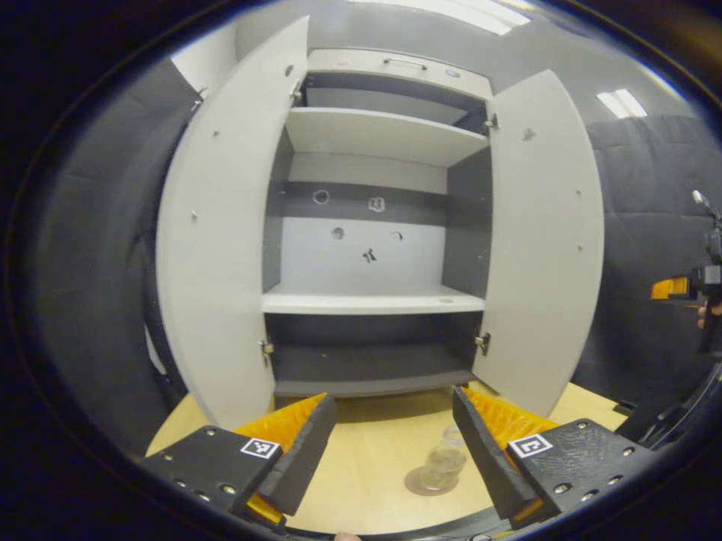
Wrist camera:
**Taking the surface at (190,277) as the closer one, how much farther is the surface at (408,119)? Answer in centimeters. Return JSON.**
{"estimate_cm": 24.8}

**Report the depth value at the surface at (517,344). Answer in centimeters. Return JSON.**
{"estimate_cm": 36.7}

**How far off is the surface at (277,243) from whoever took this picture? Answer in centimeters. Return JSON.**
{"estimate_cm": 63.0}

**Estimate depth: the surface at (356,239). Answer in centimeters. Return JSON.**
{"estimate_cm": 71.7}

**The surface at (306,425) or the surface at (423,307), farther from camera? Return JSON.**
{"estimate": "surface at (423,307)"}

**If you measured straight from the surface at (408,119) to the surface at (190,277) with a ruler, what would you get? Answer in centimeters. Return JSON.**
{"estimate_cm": 53.6}

